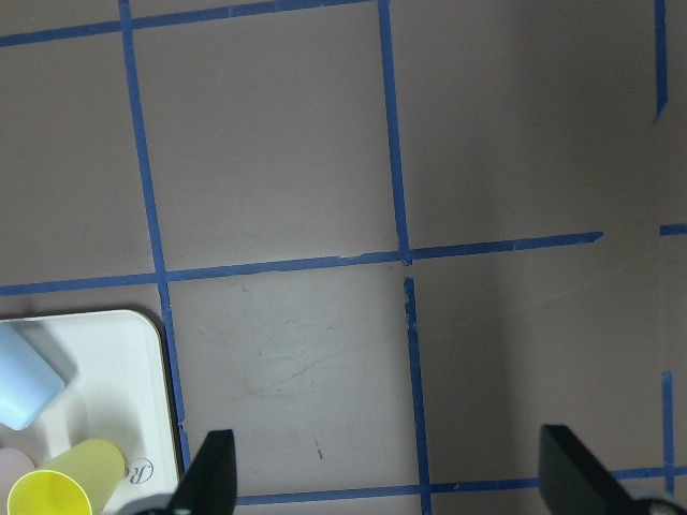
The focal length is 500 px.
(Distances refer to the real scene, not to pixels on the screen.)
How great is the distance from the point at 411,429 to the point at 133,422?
0.282 metres

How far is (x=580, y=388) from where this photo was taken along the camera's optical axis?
1.592 ft

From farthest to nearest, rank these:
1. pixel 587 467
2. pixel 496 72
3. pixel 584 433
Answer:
pixel 584 433 → pixel 496 72 → pixel 587 467

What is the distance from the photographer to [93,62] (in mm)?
471

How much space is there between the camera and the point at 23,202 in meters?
0.489

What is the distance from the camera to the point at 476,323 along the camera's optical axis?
1.583 ft

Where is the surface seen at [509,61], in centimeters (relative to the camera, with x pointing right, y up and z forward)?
(14.8, 18.0, 45.3)

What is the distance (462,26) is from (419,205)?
0.544 feet

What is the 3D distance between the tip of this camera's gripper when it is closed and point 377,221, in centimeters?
32.9

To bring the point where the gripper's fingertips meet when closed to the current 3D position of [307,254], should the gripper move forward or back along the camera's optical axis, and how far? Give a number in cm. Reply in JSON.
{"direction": "forward", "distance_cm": 32.2}

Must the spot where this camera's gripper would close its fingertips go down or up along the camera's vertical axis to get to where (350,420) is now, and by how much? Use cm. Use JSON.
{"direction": "down", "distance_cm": 10.4}

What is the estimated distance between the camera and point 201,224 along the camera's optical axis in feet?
1.586

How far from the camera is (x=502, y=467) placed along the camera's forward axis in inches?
19.60

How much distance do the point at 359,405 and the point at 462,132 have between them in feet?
0.926

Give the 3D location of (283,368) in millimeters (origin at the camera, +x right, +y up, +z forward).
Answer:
(-62, -109, 496)

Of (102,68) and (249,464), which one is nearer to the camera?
(102,68)

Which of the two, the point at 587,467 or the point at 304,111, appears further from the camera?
the point at 304,111

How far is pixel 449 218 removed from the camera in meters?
0.472

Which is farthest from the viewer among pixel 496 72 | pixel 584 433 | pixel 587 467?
pixel 584 433

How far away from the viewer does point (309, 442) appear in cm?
50.4

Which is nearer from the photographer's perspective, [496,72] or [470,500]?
[496,72]

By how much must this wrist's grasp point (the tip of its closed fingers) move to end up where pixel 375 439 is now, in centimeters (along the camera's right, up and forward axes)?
(1.6, -12.3, 34.0)

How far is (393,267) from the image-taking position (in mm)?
480

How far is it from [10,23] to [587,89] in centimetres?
54.4

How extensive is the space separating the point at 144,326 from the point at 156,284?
0.043 metres

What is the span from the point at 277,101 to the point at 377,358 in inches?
10.44

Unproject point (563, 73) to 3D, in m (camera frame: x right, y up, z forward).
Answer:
(0.197, 0.169, 0.452)
